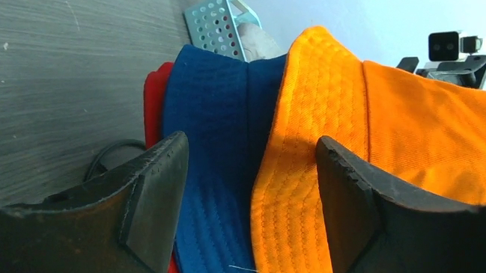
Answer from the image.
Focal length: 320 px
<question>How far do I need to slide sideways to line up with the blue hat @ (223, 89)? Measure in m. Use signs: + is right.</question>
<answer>-0.016</answer>
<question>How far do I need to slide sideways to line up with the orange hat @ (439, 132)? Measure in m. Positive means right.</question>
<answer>0.097</answer>
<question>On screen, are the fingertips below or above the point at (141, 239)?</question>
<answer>above</answer>
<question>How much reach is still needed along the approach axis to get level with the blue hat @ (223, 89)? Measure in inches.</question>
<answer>1.8</answer>
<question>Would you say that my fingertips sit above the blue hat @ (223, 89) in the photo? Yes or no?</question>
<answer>no</answer>
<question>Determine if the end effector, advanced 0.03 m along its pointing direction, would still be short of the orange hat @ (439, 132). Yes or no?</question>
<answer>no</answer>
